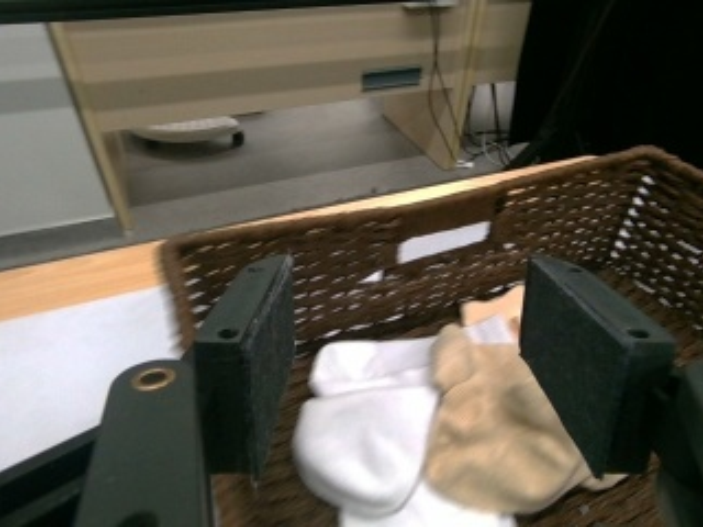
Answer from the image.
can see the white sock = true
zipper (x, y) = zipper not found
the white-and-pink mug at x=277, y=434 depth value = no white-and-pink mug in this image
